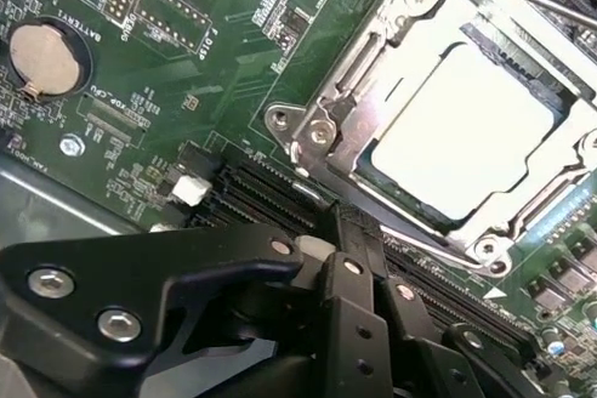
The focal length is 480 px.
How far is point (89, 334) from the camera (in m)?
0.068
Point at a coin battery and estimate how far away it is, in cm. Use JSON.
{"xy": [46, 56], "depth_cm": 13.9}
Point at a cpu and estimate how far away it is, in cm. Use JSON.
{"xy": [461, 121], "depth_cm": 14.2}
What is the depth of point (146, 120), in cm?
15.5
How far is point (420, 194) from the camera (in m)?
0.155
